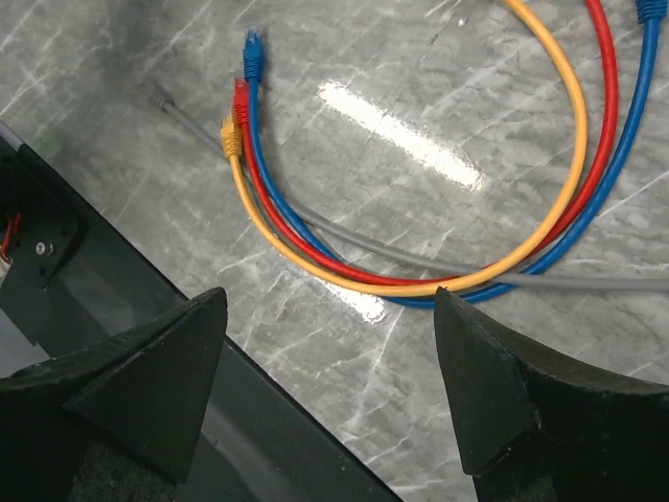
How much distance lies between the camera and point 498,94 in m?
0.239

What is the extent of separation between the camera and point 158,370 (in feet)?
0.314

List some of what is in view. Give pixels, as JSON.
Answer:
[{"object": "cables", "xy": [414, 289]}]

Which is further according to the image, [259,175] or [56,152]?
[56,152]

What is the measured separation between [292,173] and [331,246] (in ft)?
0.191

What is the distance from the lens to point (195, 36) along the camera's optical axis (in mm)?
315

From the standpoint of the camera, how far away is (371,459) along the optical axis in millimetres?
252

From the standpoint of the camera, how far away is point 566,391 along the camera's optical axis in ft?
0.196

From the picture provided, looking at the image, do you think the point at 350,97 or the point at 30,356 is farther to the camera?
the point at 30,356

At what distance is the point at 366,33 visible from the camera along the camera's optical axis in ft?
0.879

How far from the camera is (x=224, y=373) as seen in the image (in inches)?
11.28

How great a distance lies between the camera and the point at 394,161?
257mm

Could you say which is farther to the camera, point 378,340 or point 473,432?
point 378,340

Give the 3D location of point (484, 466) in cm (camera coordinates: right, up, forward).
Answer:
(3.3, -5.0, 9.4)

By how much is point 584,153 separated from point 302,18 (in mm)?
203

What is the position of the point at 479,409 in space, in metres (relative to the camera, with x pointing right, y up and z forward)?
(0.032, -0.038, 0.097)

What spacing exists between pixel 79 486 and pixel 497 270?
197mm

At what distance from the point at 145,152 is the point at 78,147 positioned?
0.075 m
